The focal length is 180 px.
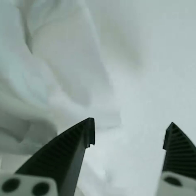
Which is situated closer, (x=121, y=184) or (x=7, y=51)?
(x=7, y=51)

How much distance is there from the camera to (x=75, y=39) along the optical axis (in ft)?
0.50

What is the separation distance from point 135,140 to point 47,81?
9.5 centimetres

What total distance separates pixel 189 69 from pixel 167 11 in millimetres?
53

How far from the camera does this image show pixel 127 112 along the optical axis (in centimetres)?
16.5

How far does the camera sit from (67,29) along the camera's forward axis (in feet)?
0.49

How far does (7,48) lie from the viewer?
0.14 m

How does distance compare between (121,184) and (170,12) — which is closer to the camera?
(170,12)

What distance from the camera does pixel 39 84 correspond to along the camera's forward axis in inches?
6.07

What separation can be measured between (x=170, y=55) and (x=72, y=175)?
0.406 feet

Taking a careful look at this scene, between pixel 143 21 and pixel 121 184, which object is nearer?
pixel 143 21

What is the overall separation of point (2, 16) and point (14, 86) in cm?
5.4

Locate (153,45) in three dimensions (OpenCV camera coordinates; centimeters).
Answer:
(4.7, -4.4, 15.4)

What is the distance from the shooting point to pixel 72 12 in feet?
0.48

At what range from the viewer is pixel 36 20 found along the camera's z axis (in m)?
0.15

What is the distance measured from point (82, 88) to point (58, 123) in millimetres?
37

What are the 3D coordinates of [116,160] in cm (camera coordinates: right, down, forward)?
(1.8, 5.9, 17.4)

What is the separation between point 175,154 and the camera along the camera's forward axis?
9.2 cm

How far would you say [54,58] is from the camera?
154 millimetres

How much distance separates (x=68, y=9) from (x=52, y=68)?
4.8 centimetres

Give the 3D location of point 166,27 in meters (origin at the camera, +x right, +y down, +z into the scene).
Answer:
(0.057, -0.059, 0.151)
